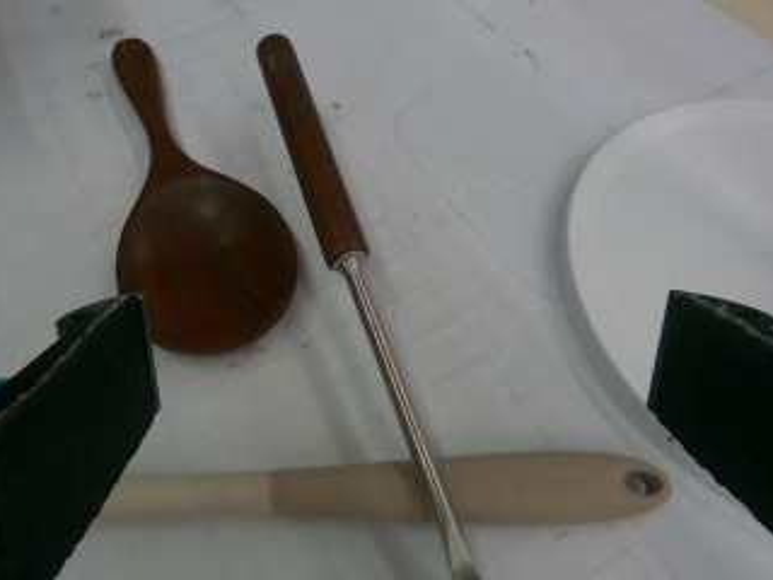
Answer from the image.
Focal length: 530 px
Operator: Tell me which of the dark wooden handle near (329, 206) and the beige ladle near (510, 489) sits nearer to the lens.
Options: the beige ladle | the dark wooden handle
Robot: the beige ladle
Operator: How broad is the dark wooden handle near (329, 206), in centimeters?
Robot: 1.6 cm
